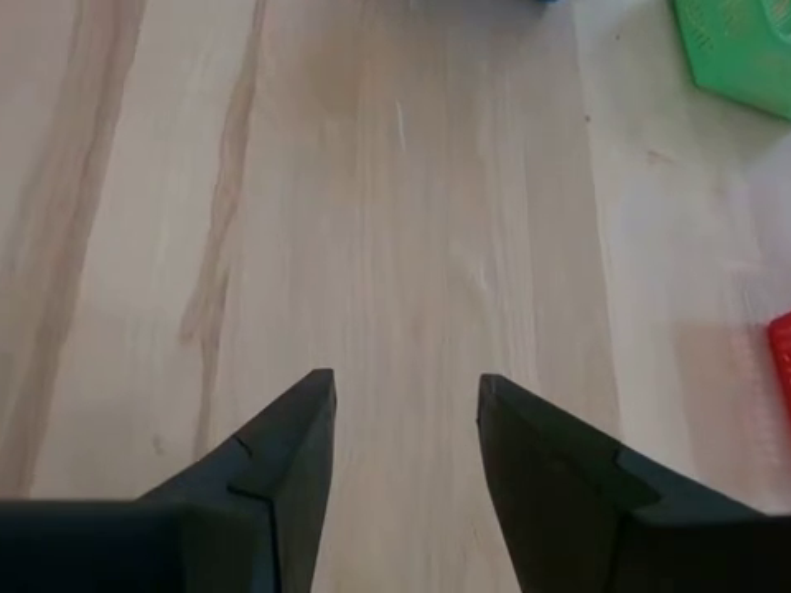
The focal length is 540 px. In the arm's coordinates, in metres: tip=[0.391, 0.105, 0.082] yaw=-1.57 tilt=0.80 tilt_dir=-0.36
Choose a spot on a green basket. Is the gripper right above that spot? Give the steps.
Green basket: at (788, 55)
Spot straight below the gripper: (304, 438)
Gap right in the image ≈ 0.282 m
Gap up in the image ≈ 0.237 m
Image right, in the arm's axes = (cos(yaw), sin(yaw)) = (cos(-1.57), sin(-1.57)) = (0.001, -1.000)
Image up, in the arm's axes = (-sin(yaw), cos(yaw)) = (1.000, 0.001)
Move = gap right × image right + gap up × image up = 0.282 × (0.001, -1.000) + 0.237 × (1.000, 0.001) = (0.237, -0.282) m
Goal = tip + move = (0.391, 0.105) + (0.237, -0.282) = (0.628, -0.177) m
Distance to move = √(0.237² + (-0.282)²) = 0.368 m
Lined up (within 0.02 m)? 0.368 ≥ 0.02, so no
